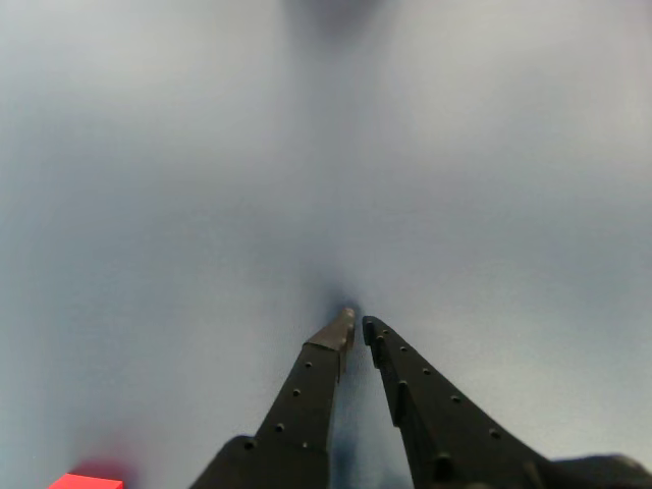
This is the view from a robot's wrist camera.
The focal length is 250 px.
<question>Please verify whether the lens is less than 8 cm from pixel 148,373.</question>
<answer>nope</answer>
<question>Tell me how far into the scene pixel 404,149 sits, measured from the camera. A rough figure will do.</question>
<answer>roughly 14 cm</answer>
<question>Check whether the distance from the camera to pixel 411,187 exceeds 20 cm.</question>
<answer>nope</answer>
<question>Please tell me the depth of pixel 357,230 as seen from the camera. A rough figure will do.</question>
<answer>roughly 14 cm</answer>
